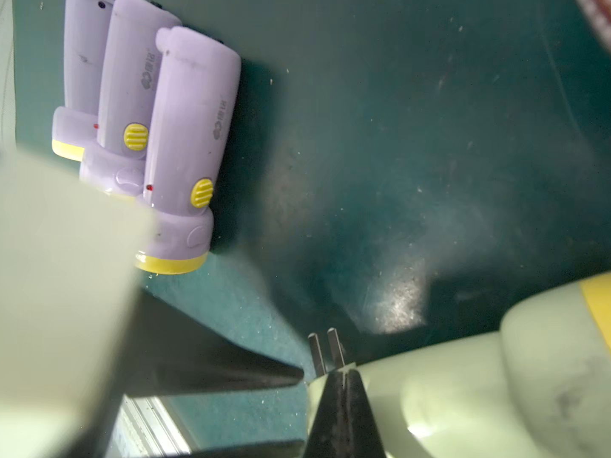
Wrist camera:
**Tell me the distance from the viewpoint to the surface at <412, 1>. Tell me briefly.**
10.7 cm, roughly.

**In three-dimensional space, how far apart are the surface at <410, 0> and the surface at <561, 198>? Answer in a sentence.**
I'd say 8.9 cm.

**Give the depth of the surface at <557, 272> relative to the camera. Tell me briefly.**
About 8.6 cm from the camera.

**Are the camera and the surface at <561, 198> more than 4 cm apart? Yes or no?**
yes

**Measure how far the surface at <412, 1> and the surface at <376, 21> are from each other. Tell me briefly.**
Looks like 1.5 cm.

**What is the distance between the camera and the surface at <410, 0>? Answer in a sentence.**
It's 10.7 cm away.

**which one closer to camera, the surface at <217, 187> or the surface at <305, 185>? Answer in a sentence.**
The surface at <305, 185> is closest.

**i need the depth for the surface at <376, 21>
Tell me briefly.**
About 11.7 cm from the camera.

